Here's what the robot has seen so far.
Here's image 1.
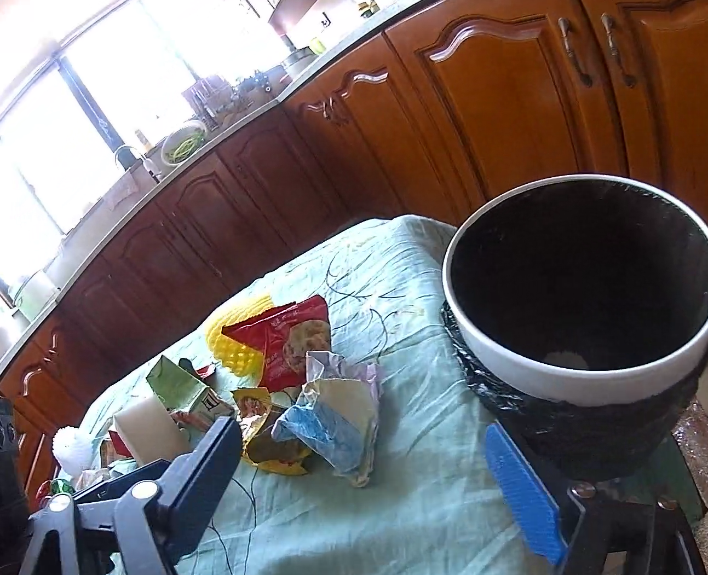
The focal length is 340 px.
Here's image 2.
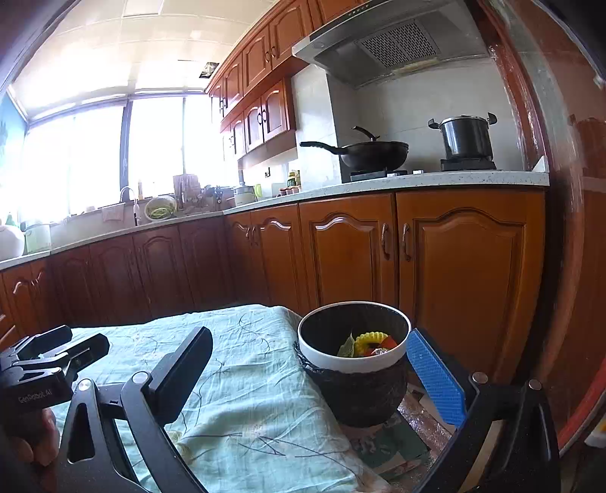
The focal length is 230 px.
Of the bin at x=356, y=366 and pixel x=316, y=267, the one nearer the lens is the bin at x=356, y=366.
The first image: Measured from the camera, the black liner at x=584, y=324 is 28.5 cm away.
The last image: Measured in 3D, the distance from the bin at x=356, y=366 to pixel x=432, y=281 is 44.6 cm.
